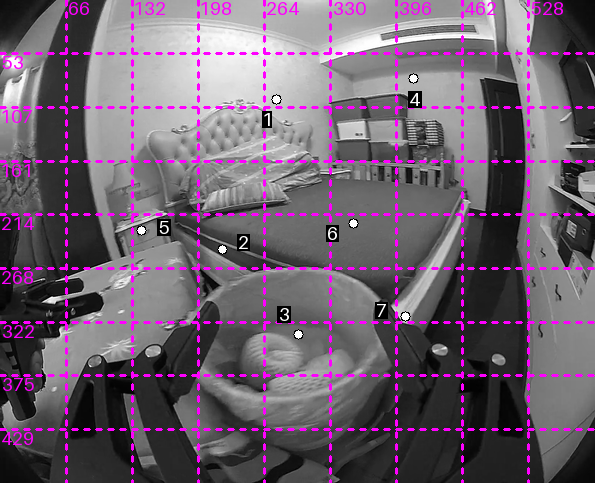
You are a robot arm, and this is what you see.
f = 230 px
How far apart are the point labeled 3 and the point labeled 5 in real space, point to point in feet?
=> Roughly 5.5 feet
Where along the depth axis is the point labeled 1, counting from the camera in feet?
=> Roughly 8.1 feet
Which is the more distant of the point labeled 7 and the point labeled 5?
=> The point labeled 5
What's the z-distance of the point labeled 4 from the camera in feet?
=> Roughly 8.5 feet
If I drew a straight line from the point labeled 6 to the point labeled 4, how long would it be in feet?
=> Roughly 11.2 feet
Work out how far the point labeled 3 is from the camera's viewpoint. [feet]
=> Roughly 1.2 feet
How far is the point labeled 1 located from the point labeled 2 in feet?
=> Roughly 7.5 feet
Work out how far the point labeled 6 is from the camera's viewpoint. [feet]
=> Roughly 3.3 feet
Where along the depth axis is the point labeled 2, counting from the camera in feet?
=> Roughly 3.9 feet
